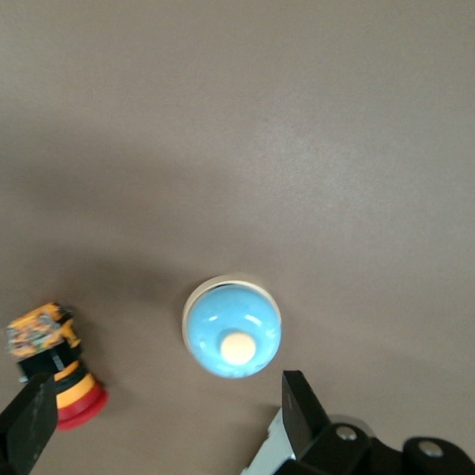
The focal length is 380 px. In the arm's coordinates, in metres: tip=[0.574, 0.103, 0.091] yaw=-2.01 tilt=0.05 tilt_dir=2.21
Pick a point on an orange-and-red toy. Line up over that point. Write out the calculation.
Orange-and-red toy: at (44, 341)
Where the gripper would land: (180, 304)
Offset right in the picture ≈ -0.083 m
Offset up in the picture ≈ -0.015 m
Picture right, in the arm's axes = (cos(yaw), sin(yaw)) = (cos(-2.01), sin(-2.01)) = (-0.425, -0.905)
Picture up, in the arm's axes = (-sin(yaw), cos(yaw)) = (0.905, -0.425)
Move = offset right * picture right + offset up * picture up = -0.083 * (-0.425, -0.905) + (-0.015) * (0.905, -0.425) = (0.022, 0.081) m
Goal = tip + move = (0.574, 0.103) + (0.022, 0.081) = (0.596, 0.184) m
Distance to move = sqrt(0.022^2 + 0.081^2) = 0.084 m
Lined up already (within 0.02 m)? 0.084 >= 0.02, so no
